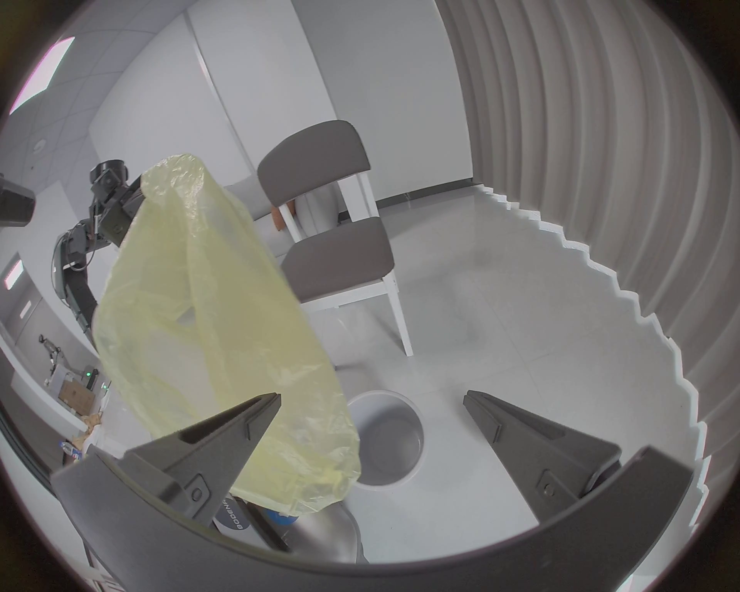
Distance from camera to the point at column 418, row 249: does it exceed 3000 mm? Return a boolean. false
the camera and the point at column 429, row 288 more than 2000 mm apart? Return a boolean. false
At what distance from the camera does the point at column 486, row 148 appear? I need it in millimetres. Just the number. 1307
So how far away from us is the point at column 346, row 344 in this picture? I need it in millimetres. Just the number. 887
